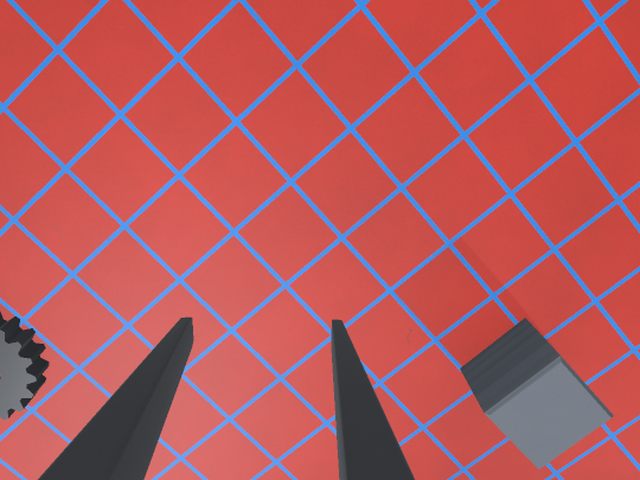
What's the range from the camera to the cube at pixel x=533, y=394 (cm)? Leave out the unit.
17.8
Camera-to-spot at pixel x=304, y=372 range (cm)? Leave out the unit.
20.7
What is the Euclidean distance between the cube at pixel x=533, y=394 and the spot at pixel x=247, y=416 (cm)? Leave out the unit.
10.4
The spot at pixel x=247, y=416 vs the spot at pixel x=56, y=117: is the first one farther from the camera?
yes
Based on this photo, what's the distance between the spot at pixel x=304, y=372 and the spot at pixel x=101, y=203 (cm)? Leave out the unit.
9.5
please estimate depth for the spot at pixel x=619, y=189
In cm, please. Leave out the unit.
19.1
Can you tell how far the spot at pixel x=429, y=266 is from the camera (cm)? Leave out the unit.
19.6
